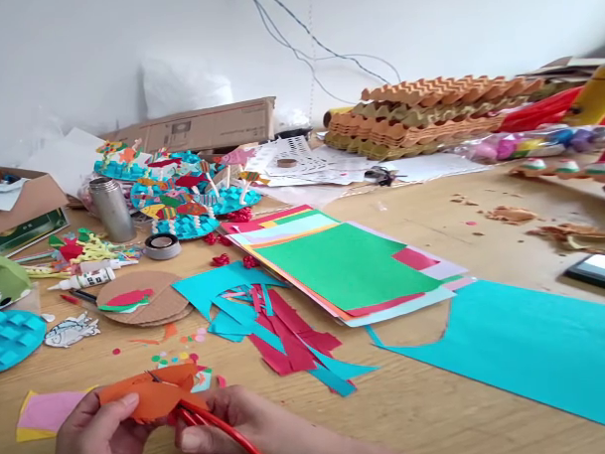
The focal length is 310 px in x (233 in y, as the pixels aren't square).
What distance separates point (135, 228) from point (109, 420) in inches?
20.82

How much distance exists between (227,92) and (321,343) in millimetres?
900

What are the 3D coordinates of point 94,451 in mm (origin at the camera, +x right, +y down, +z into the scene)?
(-128, 203, 165)

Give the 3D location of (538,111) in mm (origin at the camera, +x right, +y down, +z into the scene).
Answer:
(552, -392, 1180)

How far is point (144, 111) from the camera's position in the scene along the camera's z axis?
93.7 cm

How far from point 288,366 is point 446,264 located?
32.7cm

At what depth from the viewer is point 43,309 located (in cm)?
38.7

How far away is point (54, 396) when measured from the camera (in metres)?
0.270

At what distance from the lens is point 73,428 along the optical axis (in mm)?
186

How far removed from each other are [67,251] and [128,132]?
0.642m

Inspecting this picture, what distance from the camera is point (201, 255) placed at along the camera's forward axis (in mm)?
558

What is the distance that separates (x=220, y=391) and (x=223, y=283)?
10.05 inches

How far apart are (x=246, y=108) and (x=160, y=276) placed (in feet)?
2.286

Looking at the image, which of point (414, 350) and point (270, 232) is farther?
point (270, 232)

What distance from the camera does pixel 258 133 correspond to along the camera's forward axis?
833mm

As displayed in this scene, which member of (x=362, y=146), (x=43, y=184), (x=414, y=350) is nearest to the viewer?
(x=414, y=350)

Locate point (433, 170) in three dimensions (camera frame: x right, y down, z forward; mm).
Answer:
(285, -182, 989)

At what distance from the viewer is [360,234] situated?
25.63 inches

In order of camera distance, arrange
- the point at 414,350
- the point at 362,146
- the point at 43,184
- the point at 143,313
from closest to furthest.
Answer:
1. the point at 143,313
2. the point at 414,350
3. the point at 43,184
4. the point at 362,146

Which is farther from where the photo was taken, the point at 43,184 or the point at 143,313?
the point at 43,184

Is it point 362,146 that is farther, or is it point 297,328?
point 362,146

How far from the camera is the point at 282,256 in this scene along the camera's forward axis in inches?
22.06

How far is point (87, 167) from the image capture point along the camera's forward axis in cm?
83.2
